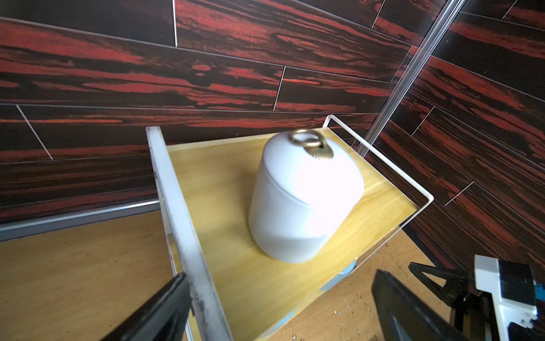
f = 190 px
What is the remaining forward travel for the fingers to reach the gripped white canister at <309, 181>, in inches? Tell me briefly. 1.4 inches.
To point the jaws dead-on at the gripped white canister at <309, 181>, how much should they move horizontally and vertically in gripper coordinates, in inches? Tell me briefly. Move the gripper 0.7 inches right and 1.3 inches up.
